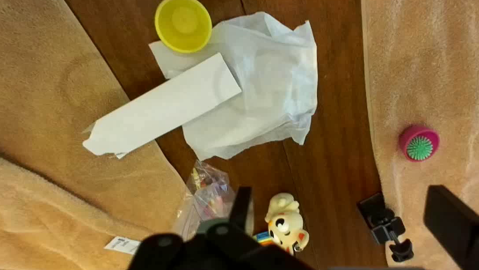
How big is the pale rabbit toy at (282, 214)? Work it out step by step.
True size ≈ 9.5 cm
Endpoints: (276, 194), (294, 251)
Size in the image = √((294 − 276)² + (251 − 194)²) = 60 px
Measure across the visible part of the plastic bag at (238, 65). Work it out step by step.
True size ≈ 17.5 cm
Endpoints: (226, 21), (260, 143)
Size in the image = √((260 − 226)² + (143 − 21)²) = 127 px
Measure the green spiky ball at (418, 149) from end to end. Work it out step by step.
True size ≈ 3.9 cm
Endpoints: (413, 159), (426, 138)
Size in the image = √((426 − 413)² + (159 − 138)²) = 25 px
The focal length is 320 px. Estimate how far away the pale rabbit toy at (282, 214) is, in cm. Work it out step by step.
Distance from the camera = focal length × true size / size in the image = 320 × 9.5 / 60 = 50.7 cm
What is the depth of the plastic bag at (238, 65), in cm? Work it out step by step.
Distance from the camera = focal length × true size / size in the image = 320 × 17.5 / 127 = 44.1 cm
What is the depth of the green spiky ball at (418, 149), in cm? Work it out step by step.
Distance from the camera = focal length × true size / size in the image = 320 × 3.9 / 25 = 49.9 cm
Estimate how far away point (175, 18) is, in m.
0.375
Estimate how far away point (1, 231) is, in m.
0.494
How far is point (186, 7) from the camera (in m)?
0.368
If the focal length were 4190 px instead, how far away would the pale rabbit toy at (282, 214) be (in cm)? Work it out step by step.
Distance from the camera = focal length × true size / size in the image = 4190 × 9.5 / 60 = 663.4 cm
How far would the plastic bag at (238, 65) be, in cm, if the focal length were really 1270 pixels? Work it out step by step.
Distance from the camera = focal length × true size / size in the image = 1270 × 17.5 / 127 = 175.0 cm
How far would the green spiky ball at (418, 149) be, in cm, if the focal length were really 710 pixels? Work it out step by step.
Distance from the camera = focal length × true size / size in the image = 710 × 3.9 / 25 = 110.8 cm
